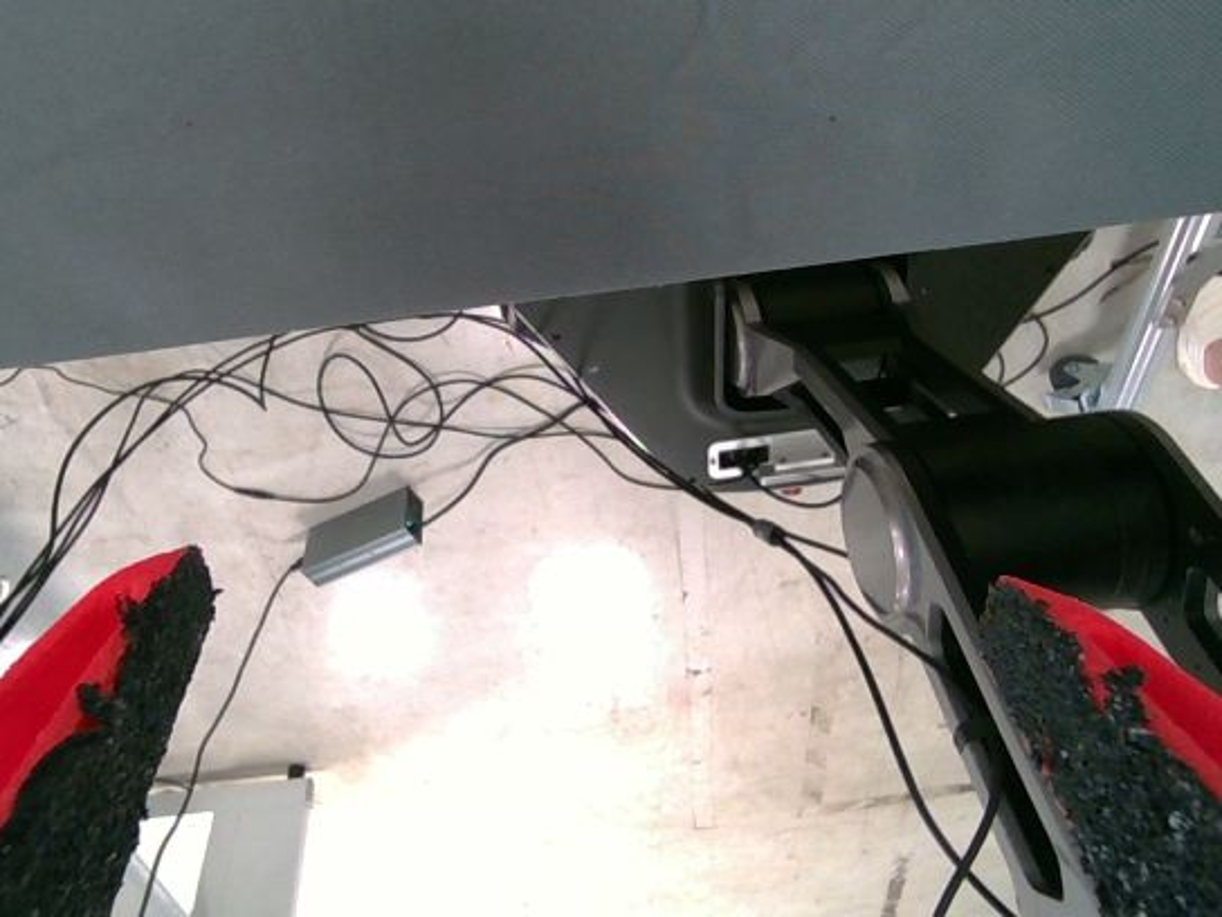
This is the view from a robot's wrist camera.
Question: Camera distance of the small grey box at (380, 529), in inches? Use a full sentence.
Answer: From the lens, the small grey box at (380, 529) is about 55 in away.

